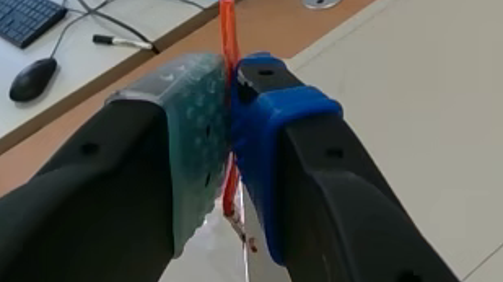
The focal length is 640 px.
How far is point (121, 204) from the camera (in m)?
0.088
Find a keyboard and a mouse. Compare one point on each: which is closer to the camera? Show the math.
Keyboard: pixel (17, 13), depth ≈ 128.8 cm
Mouse: pixel (31, 82), depth ≈ 107.6 cm
Compare the depths: 107.6 < 128.8
Answer: mouse
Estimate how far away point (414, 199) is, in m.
0.462
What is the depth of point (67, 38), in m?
1.184
